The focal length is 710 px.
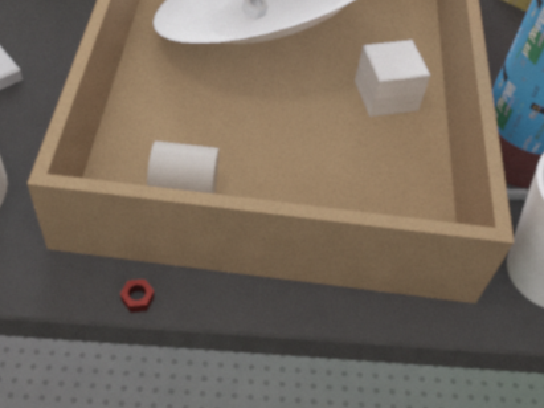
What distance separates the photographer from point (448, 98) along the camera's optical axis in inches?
23.82

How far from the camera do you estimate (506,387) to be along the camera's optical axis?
1135 mm

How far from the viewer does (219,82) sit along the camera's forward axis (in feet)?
1.987

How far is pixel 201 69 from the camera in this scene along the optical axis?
0.614 m

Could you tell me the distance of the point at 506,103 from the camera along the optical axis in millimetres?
525

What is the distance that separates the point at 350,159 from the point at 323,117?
1.90 inches

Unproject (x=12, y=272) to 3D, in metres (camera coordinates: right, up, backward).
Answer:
(-0.179, -0.047, -0.484)

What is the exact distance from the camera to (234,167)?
552mm

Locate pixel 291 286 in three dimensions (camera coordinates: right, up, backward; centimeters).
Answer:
(1.3, -5.7, -49.7)

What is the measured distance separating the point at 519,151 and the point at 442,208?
69 mm

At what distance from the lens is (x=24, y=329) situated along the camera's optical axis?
1.562 feet

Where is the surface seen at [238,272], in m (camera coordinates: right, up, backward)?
(-0.023, -0.047, -0.498)

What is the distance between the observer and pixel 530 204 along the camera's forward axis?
0.463 m

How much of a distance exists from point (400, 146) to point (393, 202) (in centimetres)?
5.7

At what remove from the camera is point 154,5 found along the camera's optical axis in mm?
660
